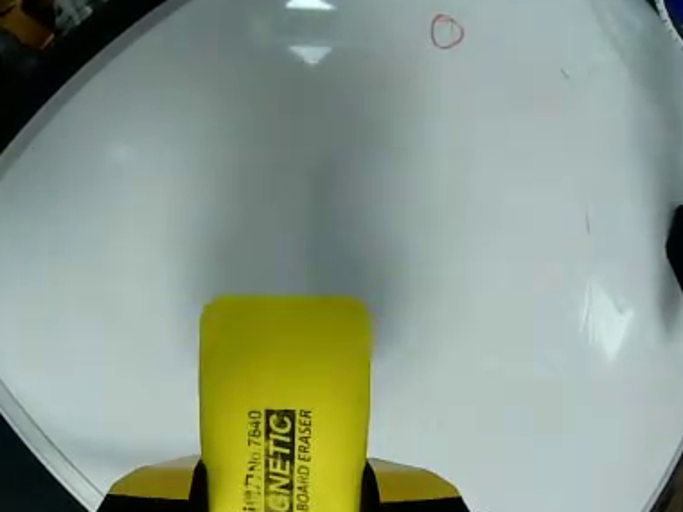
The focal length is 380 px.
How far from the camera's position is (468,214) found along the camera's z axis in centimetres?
20.9

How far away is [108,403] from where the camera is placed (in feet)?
0.52

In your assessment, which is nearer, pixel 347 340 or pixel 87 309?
pixel 347 340

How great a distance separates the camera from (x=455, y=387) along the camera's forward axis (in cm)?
19.1

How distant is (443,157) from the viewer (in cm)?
21.2

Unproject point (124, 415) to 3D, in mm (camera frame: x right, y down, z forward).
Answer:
(-110, 81, 159)

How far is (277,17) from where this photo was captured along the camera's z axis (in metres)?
0.21

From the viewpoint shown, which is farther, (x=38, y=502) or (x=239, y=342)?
(x=38, y=502)

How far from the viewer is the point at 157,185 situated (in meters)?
0.18

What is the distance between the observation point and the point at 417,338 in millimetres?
192

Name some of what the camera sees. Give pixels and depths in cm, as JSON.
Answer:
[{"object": "yellow rectangular eraser", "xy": [279, 381], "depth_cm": 8.8}]

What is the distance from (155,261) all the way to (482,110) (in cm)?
21.7

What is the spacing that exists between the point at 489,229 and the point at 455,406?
4.00 inches

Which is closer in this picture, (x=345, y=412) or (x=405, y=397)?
(x=345, y=412)

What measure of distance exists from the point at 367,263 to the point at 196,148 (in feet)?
0.36

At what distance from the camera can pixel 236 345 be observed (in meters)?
0.09

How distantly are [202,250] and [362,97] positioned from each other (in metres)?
0.13

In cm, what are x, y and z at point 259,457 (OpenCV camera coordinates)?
(-1.9, 4.9, 8.2)
